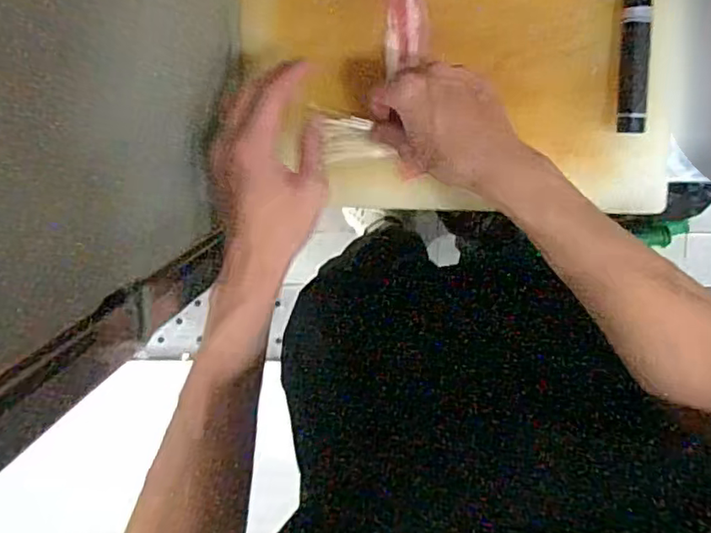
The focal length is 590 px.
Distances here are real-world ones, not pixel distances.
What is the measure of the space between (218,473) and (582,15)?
18.56 inches

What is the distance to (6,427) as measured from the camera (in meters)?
0.28

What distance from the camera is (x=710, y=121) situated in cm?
73.9

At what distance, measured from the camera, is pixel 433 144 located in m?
0.41

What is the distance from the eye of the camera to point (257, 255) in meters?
0.43

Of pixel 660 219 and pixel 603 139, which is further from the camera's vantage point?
pixel 660 219

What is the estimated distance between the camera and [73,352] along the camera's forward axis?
31.8 centimetres

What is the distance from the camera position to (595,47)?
497 millimetres

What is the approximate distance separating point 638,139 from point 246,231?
34.6cm

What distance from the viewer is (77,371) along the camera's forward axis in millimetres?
323

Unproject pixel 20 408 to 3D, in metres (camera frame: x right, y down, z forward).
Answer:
(-0.145, 0.060, 0.286)

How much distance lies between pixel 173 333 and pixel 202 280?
0.16 m

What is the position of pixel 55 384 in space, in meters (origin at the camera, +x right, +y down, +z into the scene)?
(-0.142, 0.054, 0.308)

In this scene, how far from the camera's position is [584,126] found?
51.4 centimetres

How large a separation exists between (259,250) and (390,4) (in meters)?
0.25

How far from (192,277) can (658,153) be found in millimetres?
405

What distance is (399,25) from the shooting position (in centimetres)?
51.0

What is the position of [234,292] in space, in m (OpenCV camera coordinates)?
(-0.083, 0.015, 0.430)

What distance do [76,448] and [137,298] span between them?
6.231 ft
